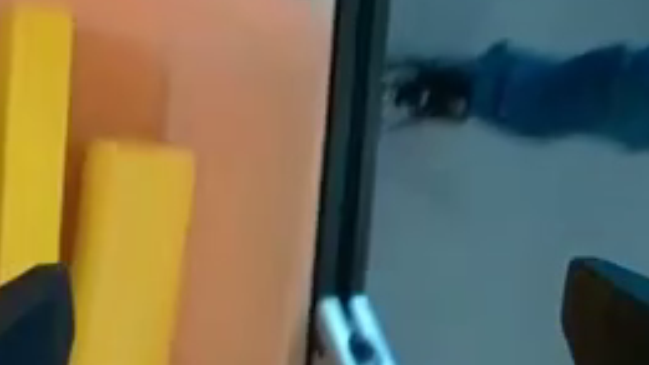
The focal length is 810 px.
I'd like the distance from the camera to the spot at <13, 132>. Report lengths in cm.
approximately 19.1 centimeters
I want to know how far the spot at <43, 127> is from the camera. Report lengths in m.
approximately 0.195 meters
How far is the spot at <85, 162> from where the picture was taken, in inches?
approximately 8.4 inches
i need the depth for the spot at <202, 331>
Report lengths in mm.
approximately 247 millimeters
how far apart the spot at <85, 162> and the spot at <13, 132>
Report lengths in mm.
approximately 26 millimeters
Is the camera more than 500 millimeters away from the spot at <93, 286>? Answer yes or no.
no
